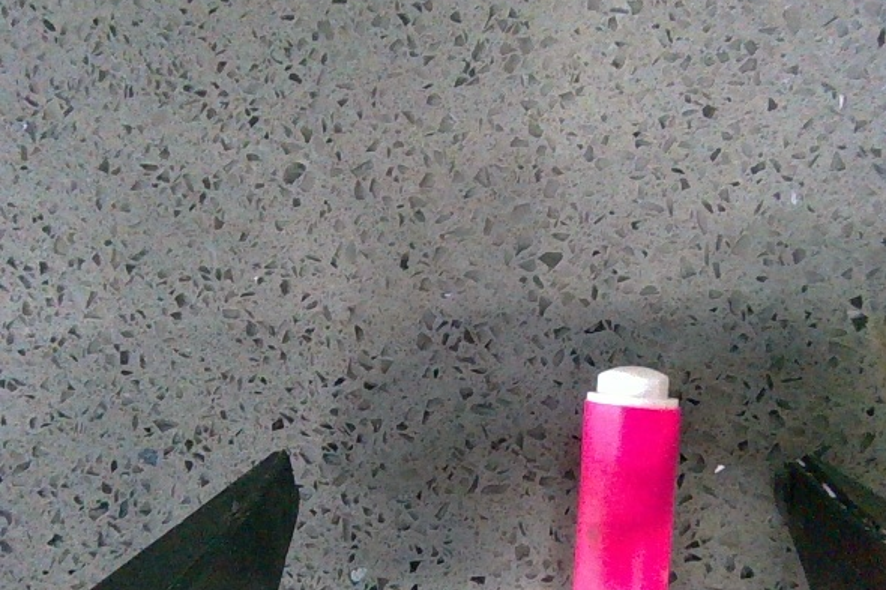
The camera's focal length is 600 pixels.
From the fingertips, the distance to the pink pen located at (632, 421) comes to 2 cm.
